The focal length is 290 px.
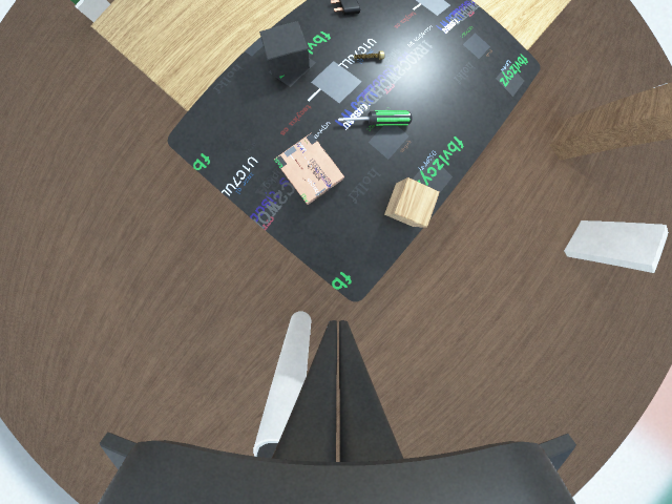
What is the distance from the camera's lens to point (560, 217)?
124.0cm

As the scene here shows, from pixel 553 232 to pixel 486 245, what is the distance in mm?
484

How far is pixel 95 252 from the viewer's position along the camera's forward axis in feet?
3.706

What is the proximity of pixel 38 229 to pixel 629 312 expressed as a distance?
425.3 cm

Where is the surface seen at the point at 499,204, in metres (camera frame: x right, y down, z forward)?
(0.789, -0.231, 1.212)

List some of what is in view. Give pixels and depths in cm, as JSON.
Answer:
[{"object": "block", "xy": [412, 203], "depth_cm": 35.6}, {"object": "plug", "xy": [347, 6], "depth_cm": 36.1}, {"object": "screwdriver", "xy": [384, 118], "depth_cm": 38.2}, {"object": "box", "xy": [309, 168], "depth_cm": 37.8}, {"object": "bolt", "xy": [366, 56], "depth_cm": 38.0}]

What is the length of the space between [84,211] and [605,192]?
3.118 meters

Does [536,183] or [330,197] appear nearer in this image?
[330,197]

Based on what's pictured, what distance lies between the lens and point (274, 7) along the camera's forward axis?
0.370 metres

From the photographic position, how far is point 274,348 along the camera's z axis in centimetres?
122.7

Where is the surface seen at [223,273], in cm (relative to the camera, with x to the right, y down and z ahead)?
(-49.3, 9.4, 118.0)

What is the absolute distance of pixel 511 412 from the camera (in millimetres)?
1360

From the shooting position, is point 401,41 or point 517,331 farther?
point 517,331

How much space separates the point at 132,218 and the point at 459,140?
1.380m

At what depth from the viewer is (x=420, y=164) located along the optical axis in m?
0.414

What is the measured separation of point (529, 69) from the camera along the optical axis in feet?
1.320

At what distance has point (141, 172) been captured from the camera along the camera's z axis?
110.7 centimetres
